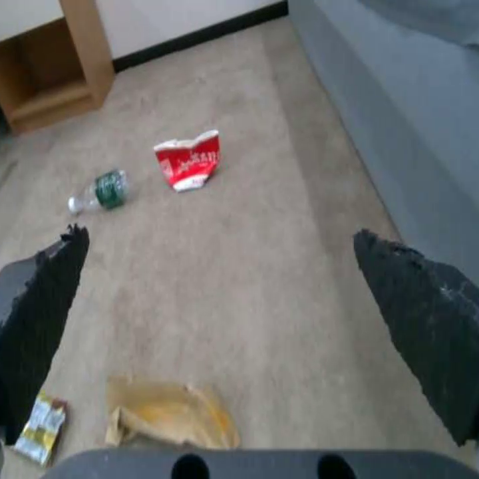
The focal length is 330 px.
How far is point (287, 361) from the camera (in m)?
0.471
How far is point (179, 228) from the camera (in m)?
0.719
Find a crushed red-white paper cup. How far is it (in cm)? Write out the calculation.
Location: (188, 161)
Endpoints: (161, 169), (220, 155)
Size in pixels = √((220 − 161)² + (169 − 155)²) = 61 px
Real size ≈ 14.9 cm
Depth = focal length × real size ÷ size in pixels = 330 × 14.9 ÷ 61 = 80.6 cm
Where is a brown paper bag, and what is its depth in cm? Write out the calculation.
Location: (175, 413)
Endpoints: (108, 410), (229, 414)
Size in pixels = √((229 − 108)² + (414 − 410)²) = 121 px
Real size ≈ 16.4 cm
Depth = focal length × real size ÷ size in pixels = 330 × 16.4 ÷ 121 = 44.7 cm
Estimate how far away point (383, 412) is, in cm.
39.9
